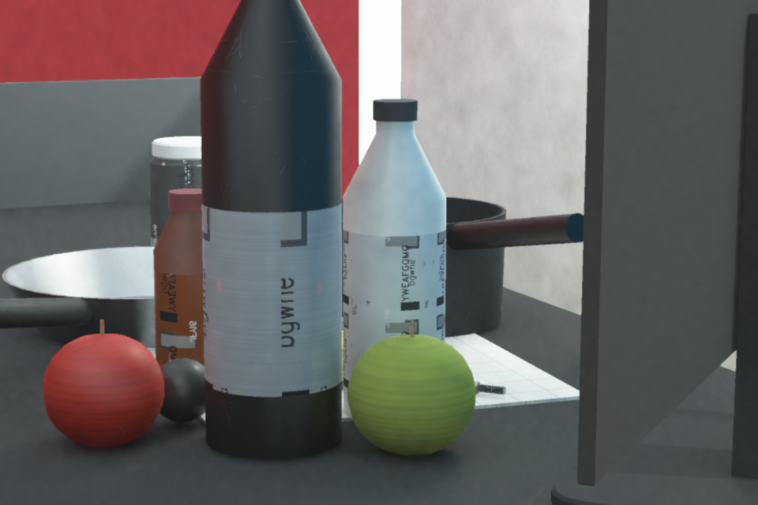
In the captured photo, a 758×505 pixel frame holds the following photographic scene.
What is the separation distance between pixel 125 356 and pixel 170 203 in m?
0.184

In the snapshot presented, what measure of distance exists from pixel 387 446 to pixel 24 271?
0.523m

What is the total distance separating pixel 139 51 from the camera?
5.091m

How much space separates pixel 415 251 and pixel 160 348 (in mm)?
227

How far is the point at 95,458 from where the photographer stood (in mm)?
1036

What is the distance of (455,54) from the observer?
213.8 cm

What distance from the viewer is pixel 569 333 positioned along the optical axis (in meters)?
1.387

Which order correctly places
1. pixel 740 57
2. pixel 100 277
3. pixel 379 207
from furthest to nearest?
pixel 100 277 > pixel 379 207 > pixel 740 57

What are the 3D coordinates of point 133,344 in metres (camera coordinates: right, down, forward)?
(-0.156, 0.059, 1.054)

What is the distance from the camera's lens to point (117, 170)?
212.0 centimetres

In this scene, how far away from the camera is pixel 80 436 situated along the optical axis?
1038 millimetres

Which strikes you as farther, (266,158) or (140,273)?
(140,273)

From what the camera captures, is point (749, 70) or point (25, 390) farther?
point (25, 390)

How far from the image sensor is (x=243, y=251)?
100.7 centimetres

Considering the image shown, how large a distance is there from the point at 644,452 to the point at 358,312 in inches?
8.38

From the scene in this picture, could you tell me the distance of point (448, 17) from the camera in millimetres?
2149

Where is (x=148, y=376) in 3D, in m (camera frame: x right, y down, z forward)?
(-0.146, 0.078, 1.043)
